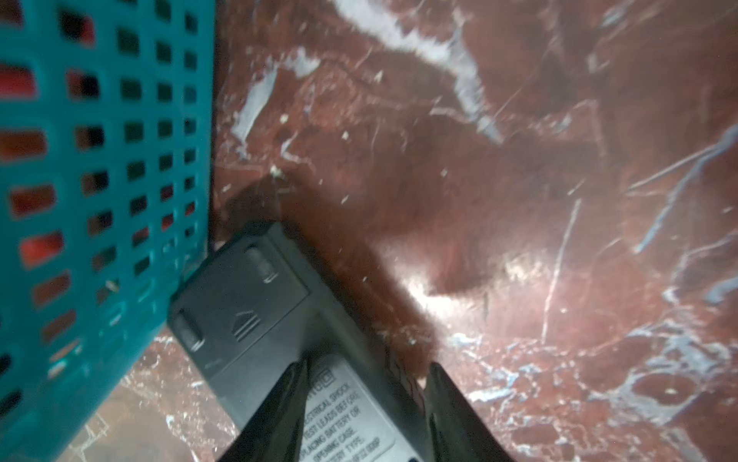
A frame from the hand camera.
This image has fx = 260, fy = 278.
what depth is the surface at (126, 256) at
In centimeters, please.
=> 8.3 cm.
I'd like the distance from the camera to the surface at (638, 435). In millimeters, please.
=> Approximately 117 mm.
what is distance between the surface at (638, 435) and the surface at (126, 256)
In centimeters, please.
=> ~21.8 cm
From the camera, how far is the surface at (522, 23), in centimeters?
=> It's 8.4 cm away.
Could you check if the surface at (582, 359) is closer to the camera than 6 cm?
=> no
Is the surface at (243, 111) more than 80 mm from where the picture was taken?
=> yes
